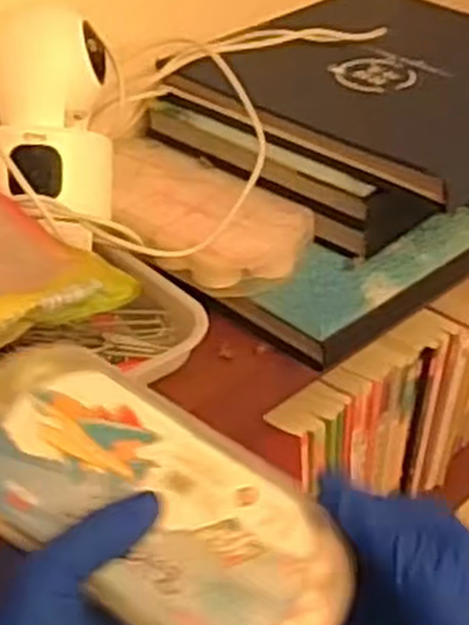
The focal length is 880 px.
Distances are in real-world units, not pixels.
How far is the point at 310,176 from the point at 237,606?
1.073ft

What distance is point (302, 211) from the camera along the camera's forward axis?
59.5 centimetres

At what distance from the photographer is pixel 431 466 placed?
0.906 meters

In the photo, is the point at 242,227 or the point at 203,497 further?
the point at 242,227

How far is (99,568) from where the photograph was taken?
1.053 feet

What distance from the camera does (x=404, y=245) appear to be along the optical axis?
608 mm

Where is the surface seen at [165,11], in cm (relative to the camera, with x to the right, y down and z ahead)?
(-5.9, -25.0, 77.7)

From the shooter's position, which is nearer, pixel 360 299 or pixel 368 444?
pixel 360 299

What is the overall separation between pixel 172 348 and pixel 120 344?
0.030 meters

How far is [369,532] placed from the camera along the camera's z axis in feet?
1.061

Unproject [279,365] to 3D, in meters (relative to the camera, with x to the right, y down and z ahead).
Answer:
(0.028, 0.034, 0.554)

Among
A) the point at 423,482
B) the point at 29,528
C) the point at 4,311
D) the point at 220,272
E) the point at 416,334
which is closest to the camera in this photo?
the point at 29,528

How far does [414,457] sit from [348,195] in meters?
0.386

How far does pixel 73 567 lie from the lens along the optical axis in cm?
31.0

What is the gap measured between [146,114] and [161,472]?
1.299ft

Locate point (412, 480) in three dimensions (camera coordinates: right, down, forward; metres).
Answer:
(0.182, 0.172, 0.888)

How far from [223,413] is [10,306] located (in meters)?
0.165

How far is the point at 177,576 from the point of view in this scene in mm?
326

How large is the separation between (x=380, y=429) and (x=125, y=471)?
0.470 m

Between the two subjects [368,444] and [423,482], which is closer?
[368,444]

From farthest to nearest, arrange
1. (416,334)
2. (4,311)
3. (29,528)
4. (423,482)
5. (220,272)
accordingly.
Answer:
(423,482) → (416,334) → (220,272) → (4,311) → (29,528)

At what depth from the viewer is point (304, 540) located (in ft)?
1.107

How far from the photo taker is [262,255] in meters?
0.559
